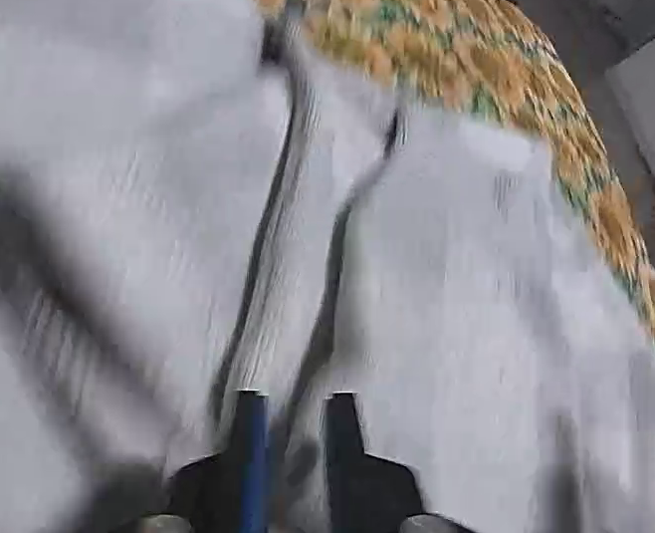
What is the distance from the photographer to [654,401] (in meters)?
0.325

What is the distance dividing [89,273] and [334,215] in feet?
0.310

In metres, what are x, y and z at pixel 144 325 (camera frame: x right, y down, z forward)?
(-0.042, 0.014, 0.138)

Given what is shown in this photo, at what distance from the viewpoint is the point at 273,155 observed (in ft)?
0.649

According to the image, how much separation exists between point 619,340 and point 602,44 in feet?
12.085

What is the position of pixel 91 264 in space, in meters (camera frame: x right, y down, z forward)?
(-0.054, 0.000, 0.133)

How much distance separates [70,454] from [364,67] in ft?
0.854

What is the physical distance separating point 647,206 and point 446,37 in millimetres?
2721

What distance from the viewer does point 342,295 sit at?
0.192 metres

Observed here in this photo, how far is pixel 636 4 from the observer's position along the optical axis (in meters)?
3.152

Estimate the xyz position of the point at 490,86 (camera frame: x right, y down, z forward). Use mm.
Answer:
(120, -131, 425)

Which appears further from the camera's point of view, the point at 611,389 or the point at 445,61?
the point at 445,61

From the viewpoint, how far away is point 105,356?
13.4cm

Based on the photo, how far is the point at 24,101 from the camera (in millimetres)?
158

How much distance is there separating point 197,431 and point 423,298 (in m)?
0.107

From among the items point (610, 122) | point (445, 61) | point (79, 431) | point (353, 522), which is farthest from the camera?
point (610, 122)

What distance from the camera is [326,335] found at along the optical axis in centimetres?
18.0

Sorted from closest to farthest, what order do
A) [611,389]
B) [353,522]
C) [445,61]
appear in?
[353,522] → [611,389] → [445,61]

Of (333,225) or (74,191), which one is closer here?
(74,191)

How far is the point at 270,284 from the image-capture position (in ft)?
0.559

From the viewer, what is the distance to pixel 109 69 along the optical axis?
0.603 feet

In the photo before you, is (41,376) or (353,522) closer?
(353,522)

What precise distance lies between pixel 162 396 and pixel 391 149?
0.500ft
